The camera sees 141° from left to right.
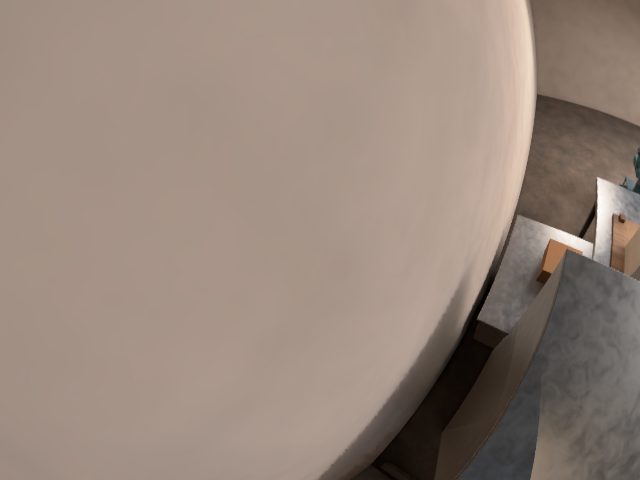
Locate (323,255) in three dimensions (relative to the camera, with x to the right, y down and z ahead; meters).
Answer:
(0.003, 0.015, 0.252)

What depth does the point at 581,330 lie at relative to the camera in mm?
465

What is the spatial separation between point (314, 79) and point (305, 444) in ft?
1.952

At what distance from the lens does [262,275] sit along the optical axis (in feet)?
0.679

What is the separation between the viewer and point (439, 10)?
10.18 inches

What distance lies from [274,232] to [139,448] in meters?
0.265

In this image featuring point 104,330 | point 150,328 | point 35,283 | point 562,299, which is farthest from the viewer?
point 562,299

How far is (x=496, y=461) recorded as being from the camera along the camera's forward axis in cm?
40.3

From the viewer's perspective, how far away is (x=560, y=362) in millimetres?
461

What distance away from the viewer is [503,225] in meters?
1.669

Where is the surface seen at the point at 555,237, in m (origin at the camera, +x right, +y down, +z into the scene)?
(1.901, -0.020, 1.491)

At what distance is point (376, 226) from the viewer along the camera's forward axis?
11.94 inches

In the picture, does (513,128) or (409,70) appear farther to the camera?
(513,128)

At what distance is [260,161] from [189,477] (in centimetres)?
40.5

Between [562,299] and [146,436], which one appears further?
[562,299]

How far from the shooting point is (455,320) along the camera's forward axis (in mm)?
1180

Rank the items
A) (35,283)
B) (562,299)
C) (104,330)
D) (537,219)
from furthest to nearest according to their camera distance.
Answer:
(537,219) → (562,299) → (104,330) → (35,283)

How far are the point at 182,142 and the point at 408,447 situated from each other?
2.758 metres

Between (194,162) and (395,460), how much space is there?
9.154 feet

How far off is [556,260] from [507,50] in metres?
1.413

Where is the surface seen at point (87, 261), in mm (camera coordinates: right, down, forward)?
(-134, 12, 108)

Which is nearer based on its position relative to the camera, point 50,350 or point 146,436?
point 50,350

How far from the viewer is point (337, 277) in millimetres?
281
